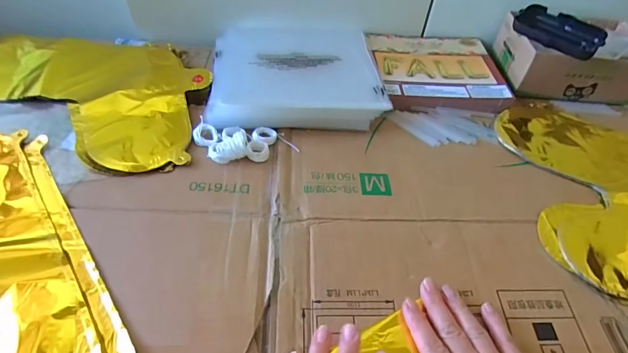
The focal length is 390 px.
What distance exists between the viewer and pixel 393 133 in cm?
49.4

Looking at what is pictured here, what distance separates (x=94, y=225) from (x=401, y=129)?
366 millimetres

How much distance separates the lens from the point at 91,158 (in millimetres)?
423

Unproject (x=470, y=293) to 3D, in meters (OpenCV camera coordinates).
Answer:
(0.145, 0.109, 0.359)

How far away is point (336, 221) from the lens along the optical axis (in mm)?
398

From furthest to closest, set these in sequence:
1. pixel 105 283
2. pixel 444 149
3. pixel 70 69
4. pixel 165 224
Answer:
pixel 70 69 → pixel 444 149 → pixel 165 224 → pixel 105 283

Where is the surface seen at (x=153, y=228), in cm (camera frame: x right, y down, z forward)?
(-15.9, 5.1, 38.2)

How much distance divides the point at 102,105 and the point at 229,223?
0.25m

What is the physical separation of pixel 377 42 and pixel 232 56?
0.23 meters

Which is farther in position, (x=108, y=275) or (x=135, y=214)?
(x=135, y=214)

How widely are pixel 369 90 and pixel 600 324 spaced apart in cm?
34.7

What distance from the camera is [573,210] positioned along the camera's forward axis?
1.399 ft

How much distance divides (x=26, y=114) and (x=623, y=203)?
717 mm

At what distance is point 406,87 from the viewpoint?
21.11 inches

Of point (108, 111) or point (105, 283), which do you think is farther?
point (108, 111)

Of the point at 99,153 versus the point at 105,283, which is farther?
the point at 99,153

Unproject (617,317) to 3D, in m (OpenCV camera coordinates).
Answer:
(0.274, 0.127, 0.348)

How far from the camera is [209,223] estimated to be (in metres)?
0.39

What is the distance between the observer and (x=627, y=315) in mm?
349

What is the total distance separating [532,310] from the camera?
351 mm

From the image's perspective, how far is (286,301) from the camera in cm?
34.3

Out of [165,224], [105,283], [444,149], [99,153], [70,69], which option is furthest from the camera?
[70,69]

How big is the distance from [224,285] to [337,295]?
4.02 inches
